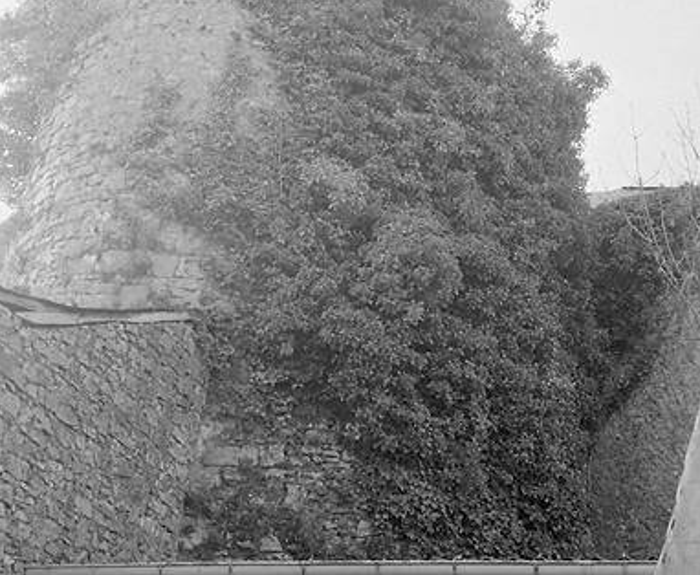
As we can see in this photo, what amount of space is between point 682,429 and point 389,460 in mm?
6710

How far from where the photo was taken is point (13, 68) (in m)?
16.0

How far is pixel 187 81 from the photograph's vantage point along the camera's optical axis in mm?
13020

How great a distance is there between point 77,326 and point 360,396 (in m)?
3.15

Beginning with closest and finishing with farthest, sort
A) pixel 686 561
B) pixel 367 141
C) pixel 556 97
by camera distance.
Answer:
pixel 686 561 < pixel 367 141 < pixel 556 97

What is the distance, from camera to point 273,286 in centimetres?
1122

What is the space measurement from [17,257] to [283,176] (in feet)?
12.5

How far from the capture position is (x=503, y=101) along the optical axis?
13857 millimetres

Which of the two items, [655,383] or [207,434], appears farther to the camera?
[655,383]

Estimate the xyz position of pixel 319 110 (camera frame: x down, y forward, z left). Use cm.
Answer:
(-226, 1261, 38)

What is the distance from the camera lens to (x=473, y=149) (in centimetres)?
1305

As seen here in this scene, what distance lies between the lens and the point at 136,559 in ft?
30.0

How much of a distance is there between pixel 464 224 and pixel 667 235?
487 cm

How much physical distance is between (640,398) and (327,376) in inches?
258

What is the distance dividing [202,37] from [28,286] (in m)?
4.02

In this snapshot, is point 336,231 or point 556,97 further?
point 556,97

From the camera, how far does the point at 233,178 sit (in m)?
12.1

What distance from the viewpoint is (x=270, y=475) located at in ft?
34.5

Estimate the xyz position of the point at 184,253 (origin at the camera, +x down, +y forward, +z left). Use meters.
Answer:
(-0.40, 11.73, 1.95)

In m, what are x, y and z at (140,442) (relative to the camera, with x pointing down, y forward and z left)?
(1.48, 9.57, 2.01)

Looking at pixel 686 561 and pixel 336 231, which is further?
pixel 336 231

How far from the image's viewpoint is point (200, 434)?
420 inches

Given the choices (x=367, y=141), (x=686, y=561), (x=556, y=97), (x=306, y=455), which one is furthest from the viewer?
(x=556, y=97)
